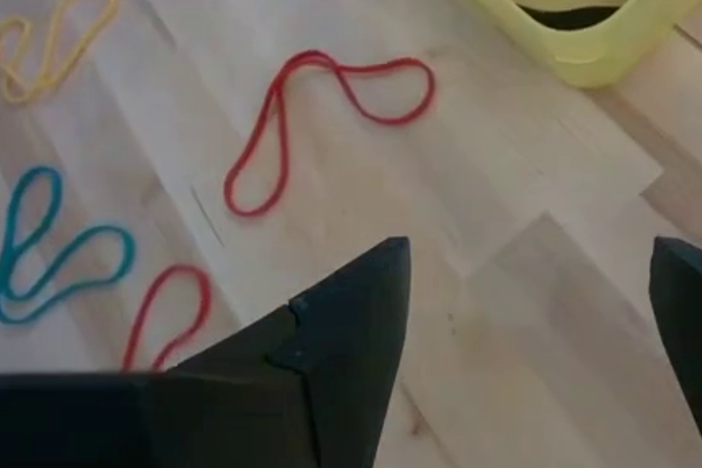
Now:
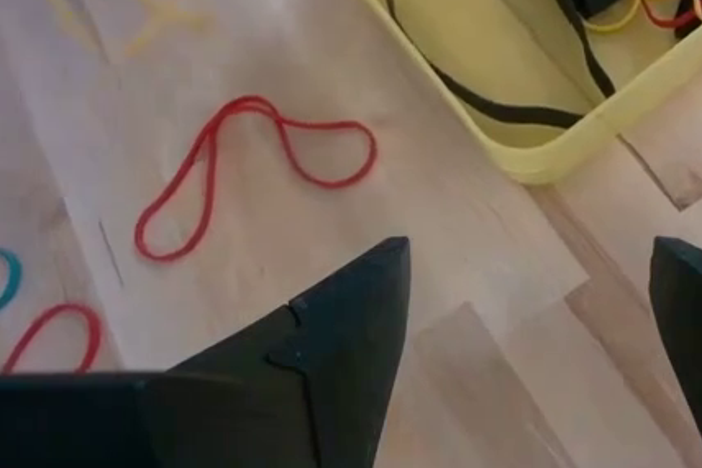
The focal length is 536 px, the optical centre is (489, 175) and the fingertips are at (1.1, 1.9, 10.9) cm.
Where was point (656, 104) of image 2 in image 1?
out of view
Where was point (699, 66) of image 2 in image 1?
out of view
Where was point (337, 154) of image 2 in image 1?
[398, 91]
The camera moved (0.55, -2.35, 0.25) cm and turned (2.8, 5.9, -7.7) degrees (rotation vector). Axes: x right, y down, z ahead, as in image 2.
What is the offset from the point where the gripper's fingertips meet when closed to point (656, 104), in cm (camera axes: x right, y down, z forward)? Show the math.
Same point in image 1: out of view, so can't triangulate
Depth by eye ≈ 22.3 cm
Right of the camera = (x - centre x) * depth / focal length = (656 - 489) * 22.3 / 536 = 6.9 cm
Down from the camera = (y - centre y) * depth / focal length = (104 - 175) * 22.3 / 536 = -3.0 cm
Offset = (right, down, depth) - fingertips = (6.9, -3.0, 22.3) - (1.1, 1.9, 10.9) = (5.8, -4.9, 11.4) cm
Would the fingertips close on that exact spot? no
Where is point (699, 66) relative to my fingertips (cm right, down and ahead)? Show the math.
Same point in image 1: out of view, so can't triangulate
Depth by eye ≈ 21.9 cm
Right of the camera = (x - centre x) * depth / focal length = (699 - 489) * 21.9 / 536 = 8.6 cm
Down from the camera = (y - centre y) * depth / focal length = (66 - 175) * 21.9 / 536 = -4.5 cm
Offset = (right, down, depth) - fingertips = (8.6, -4.5, 21.9) - (1.1, 1.9, 10.9) = (7.5, -6.4, 11.0) cm
Would the fingertips close on that exact spot? no
